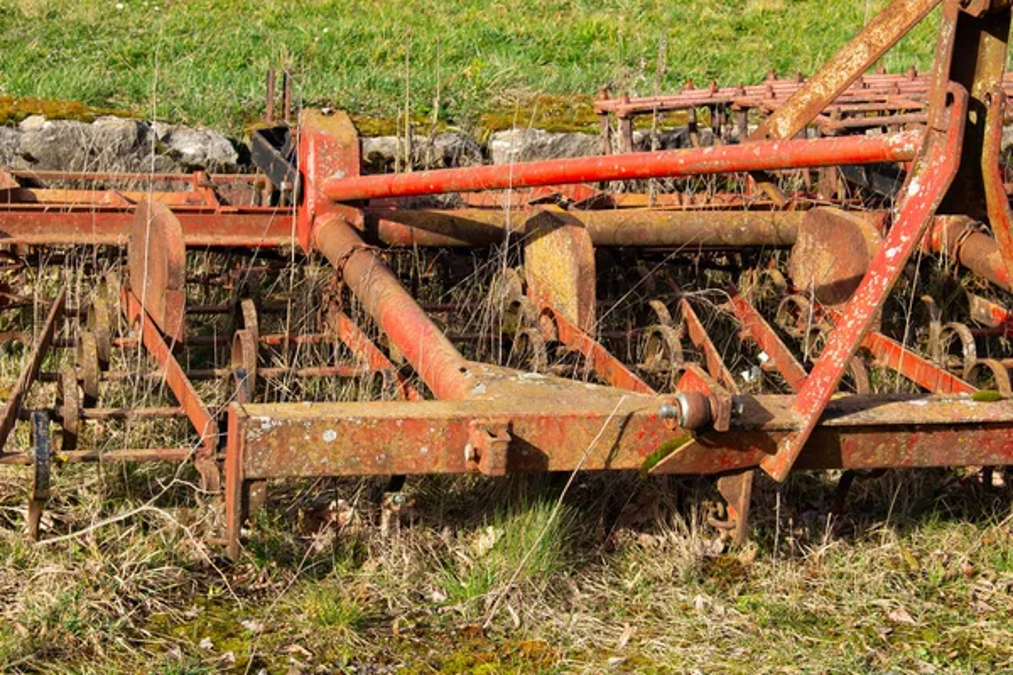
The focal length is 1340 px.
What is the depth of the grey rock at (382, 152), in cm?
780.5
